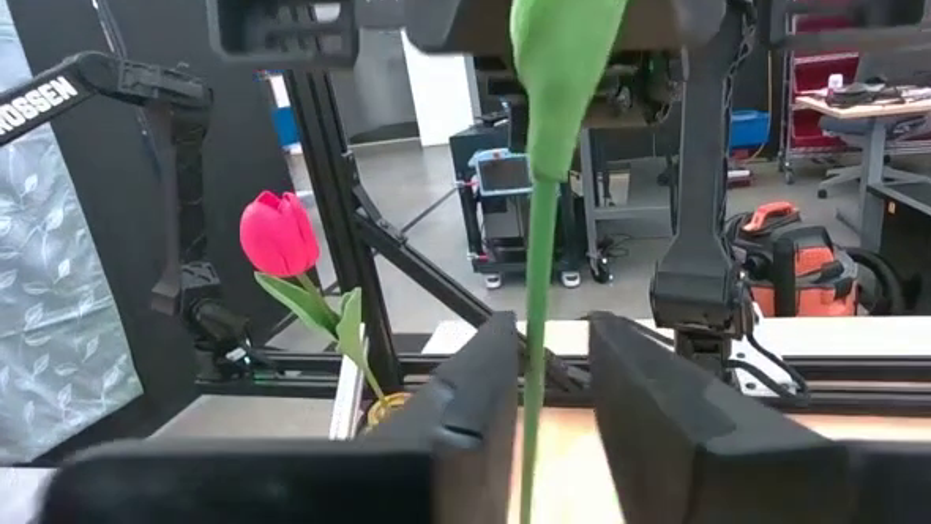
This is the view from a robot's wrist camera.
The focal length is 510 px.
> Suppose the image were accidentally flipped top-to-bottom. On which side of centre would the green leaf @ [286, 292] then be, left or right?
left
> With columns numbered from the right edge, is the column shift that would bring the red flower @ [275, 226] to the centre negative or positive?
negative
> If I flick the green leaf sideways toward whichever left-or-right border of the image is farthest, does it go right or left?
right
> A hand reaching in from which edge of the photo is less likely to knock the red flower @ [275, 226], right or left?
right
